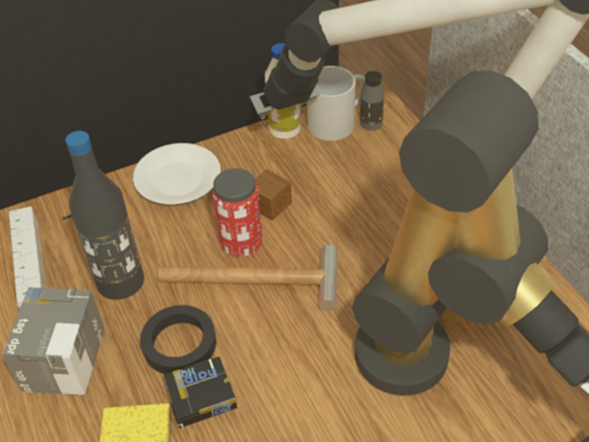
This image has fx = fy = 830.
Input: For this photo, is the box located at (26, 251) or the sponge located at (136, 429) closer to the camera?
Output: sponge
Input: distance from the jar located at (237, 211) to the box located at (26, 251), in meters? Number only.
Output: 0.344
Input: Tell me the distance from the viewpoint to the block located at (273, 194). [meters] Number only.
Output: 1.368
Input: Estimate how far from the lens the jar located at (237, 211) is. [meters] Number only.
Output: 1.265
